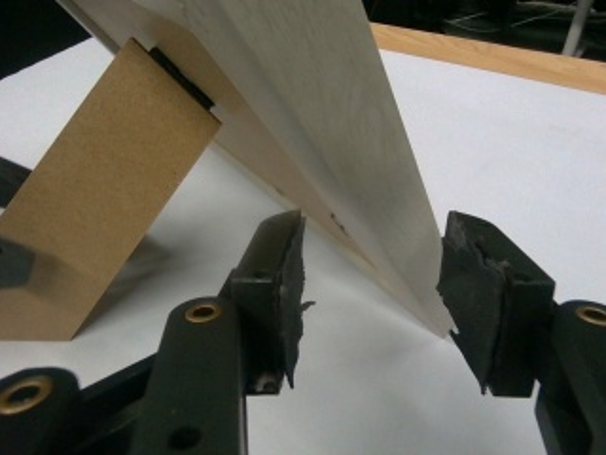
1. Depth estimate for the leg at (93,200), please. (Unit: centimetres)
approximately 17.9 cm
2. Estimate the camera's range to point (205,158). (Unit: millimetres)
approximately 329 mm
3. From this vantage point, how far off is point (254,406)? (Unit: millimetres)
approximately 193 mm
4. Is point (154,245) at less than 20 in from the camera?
yes
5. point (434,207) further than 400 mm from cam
no
